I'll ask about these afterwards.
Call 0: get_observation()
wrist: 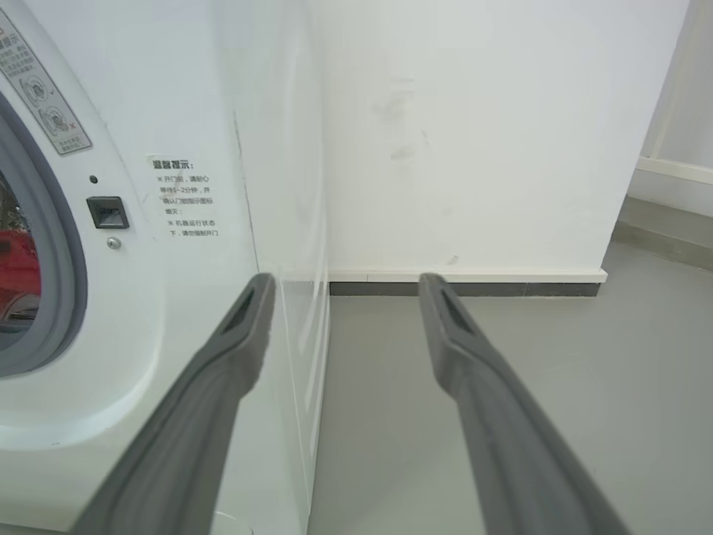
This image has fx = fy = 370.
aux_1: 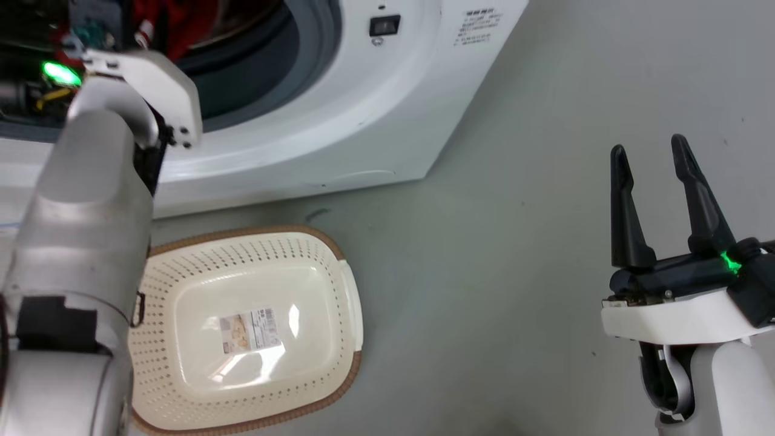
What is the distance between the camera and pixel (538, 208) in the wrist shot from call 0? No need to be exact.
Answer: 84 cm
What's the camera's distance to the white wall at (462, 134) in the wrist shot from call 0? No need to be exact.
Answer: 76 cm
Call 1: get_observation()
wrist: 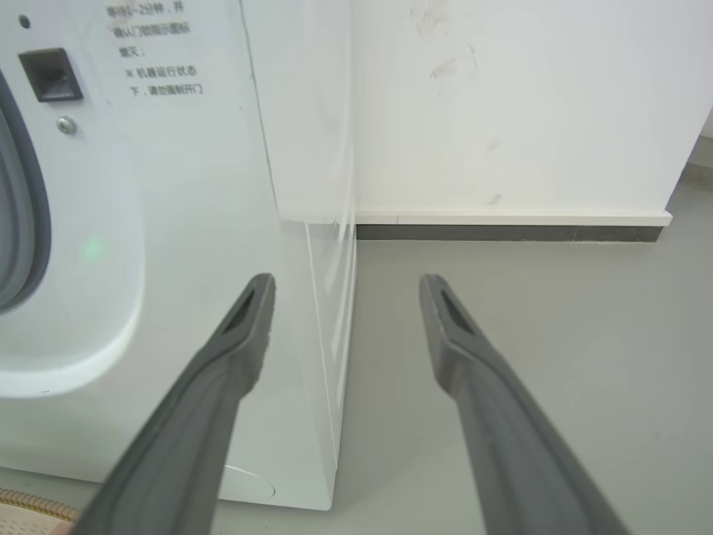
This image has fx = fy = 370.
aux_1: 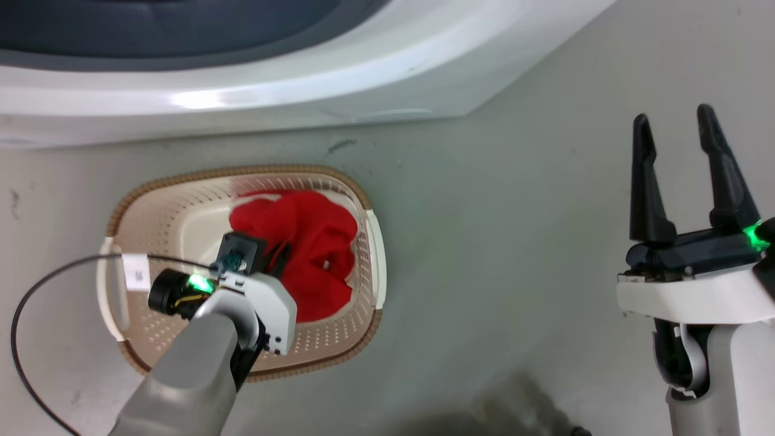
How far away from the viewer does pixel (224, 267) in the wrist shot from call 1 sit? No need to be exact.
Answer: 19 cm
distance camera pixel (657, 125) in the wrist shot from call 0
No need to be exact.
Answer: 116 cm
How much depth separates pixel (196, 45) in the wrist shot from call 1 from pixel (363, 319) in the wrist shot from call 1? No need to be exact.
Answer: 57 cm
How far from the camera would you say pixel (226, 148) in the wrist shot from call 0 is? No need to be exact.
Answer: 19 cm
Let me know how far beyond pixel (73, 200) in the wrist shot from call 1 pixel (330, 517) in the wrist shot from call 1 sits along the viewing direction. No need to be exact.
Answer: 24 cm
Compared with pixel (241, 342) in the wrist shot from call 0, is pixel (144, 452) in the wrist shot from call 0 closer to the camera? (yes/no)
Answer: yes
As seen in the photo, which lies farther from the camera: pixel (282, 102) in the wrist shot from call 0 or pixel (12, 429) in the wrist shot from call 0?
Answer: pixel (12, 429) in the wrist shot from call 0
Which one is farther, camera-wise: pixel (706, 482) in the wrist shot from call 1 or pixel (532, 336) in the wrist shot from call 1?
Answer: pixel (532, 336) in the wrist shot from call 1
